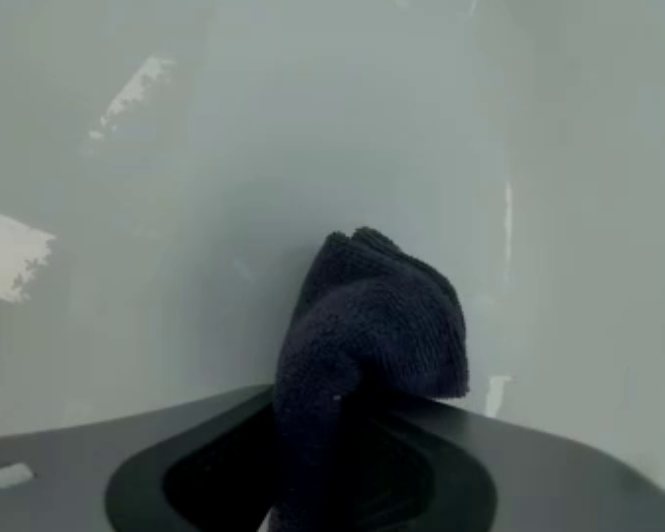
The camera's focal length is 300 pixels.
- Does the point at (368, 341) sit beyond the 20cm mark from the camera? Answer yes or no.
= No
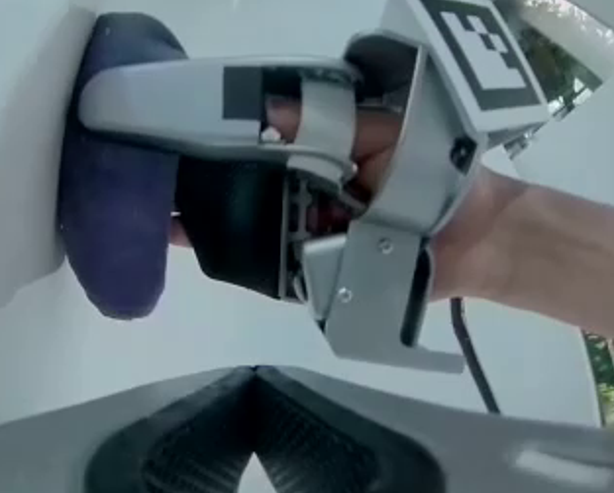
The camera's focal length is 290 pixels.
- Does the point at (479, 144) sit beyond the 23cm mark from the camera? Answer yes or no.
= No
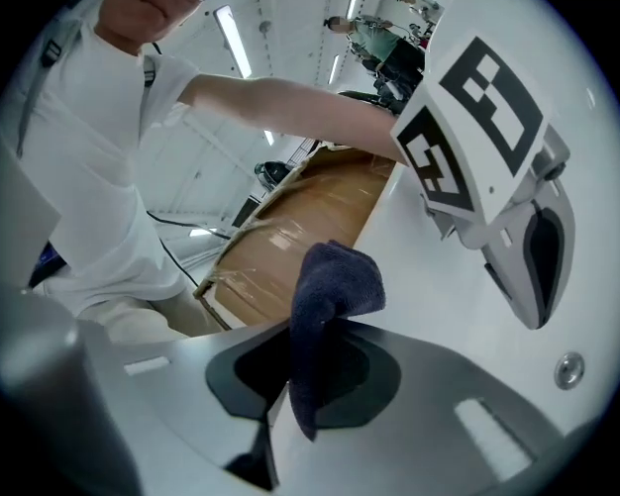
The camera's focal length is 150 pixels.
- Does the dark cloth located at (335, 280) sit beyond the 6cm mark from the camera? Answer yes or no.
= Yes
